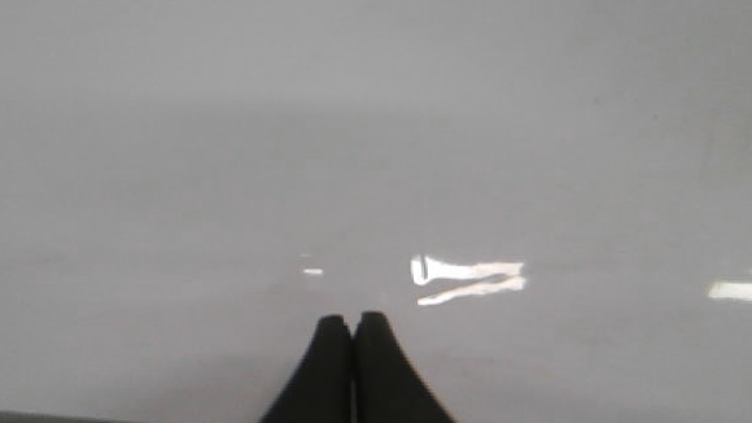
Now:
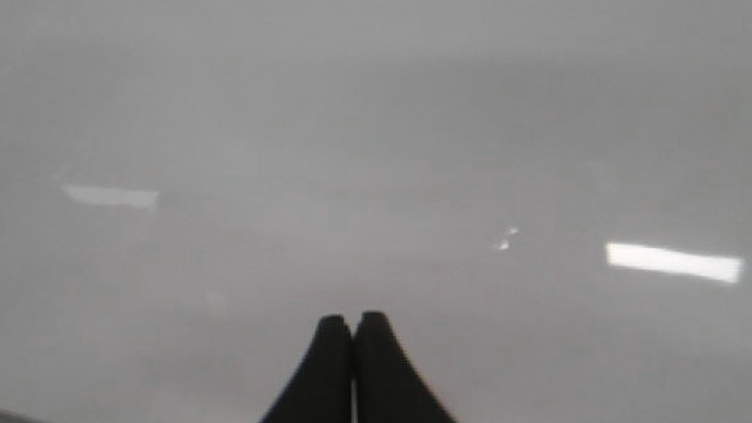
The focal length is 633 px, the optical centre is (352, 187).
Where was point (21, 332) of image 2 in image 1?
out of view
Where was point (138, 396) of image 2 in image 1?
out of view
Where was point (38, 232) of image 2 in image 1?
out of view
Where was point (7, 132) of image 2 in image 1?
out of view
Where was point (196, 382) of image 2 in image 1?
out of view
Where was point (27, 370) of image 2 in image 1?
out of view
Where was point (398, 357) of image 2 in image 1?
on the gripper
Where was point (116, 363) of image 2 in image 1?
out of view
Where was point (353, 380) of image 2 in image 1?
on the gripper
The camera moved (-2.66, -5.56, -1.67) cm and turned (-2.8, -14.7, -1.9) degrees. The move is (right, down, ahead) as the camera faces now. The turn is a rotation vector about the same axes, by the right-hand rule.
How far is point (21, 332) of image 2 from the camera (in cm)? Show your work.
Same point in image 1: out of view, so can't triangulate
Depth by eye ≈ 23.3 cm
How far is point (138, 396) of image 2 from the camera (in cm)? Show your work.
Same point in image 1: out of view, so can't triangulate
Depth by eye ≈ 21.3 cm
